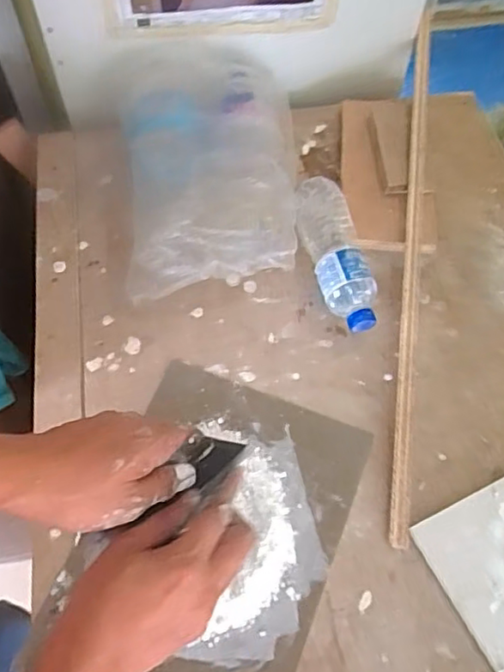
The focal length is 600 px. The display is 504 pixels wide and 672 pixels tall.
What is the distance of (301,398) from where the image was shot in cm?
66.6

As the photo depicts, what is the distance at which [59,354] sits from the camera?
2.264 ft

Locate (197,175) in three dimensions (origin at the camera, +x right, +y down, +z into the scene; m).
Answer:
(-0.063, -0.183, 0.683)

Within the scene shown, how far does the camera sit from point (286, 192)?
0.724 meters

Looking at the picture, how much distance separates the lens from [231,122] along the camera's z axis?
2.395 feet

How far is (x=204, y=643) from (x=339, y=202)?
501mm

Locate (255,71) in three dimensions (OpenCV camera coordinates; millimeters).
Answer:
(5, -363, 822)

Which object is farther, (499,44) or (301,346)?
(499,44)

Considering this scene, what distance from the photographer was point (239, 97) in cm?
77.4

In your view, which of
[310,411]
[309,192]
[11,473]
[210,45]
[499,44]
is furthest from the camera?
[499,44]

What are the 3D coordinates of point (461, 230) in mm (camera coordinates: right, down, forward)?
(276, -139, 790)

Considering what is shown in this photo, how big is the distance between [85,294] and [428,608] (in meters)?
0.507

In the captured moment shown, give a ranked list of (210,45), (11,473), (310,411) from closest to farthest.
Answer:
(11,473) < (310,411) < (210,45)

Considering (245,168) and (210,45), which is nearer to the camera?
(245,168)

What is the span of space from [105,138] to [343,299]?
43.2 centimetres

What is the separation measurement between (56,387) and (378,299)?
393 millimetres

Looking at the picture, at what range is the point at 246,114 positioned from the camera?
2.466 feet

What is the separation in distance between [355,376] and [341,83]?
491 mm

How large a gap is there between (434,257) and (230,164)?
280 mm

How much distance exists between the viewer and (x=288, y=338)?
0.702 meters

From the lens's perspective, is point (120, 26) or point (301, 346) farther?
point (120, 26)

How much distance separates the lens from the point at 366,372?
0.680 metres

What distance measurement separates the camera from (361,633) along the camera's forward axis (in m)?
0.550
